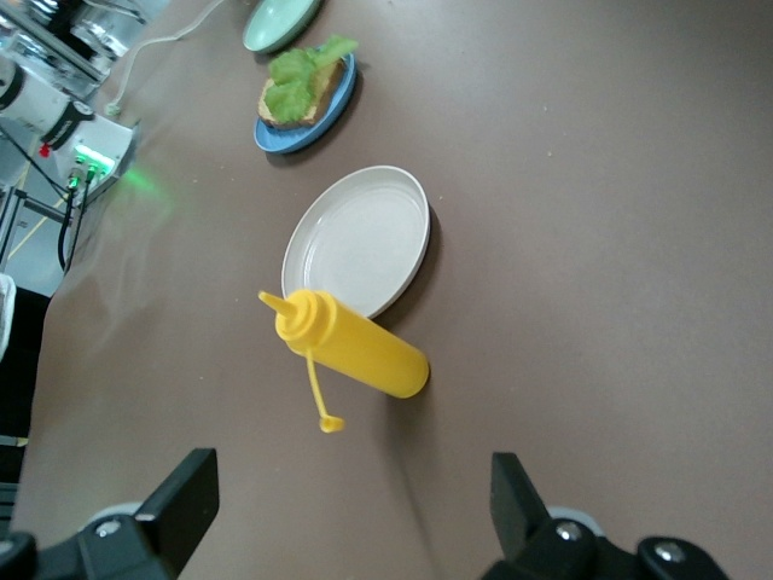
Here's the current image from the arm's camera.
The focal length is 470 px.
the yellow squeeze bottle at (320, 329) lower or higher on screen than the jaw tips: higher
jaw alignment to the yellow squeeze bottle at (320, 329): left 3 cm; up 2 cm
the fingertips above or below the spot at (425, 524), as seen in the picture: above
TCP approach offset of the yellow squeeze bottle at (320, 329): 16 cm
